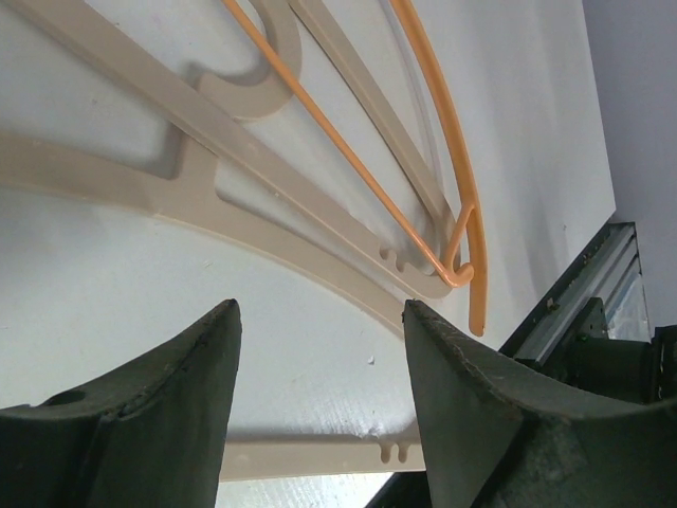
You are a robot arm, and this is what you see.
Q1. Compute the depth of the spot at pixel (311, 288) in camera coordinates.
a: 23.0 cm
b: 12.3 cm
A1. a

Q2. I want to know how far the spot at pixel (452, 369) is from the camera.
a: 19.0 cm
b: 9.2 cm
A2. b

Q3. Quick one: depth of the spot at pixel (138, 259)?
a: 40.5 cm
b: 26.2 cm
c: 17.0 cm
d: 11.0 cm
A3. c

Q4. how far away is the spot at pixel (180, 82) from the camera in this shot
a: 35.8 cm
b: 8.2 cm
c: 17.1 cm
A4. c

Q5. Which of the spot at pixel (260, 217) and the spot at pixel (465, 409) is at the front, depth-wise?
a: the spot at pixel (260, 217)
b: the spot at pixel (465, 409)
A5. b

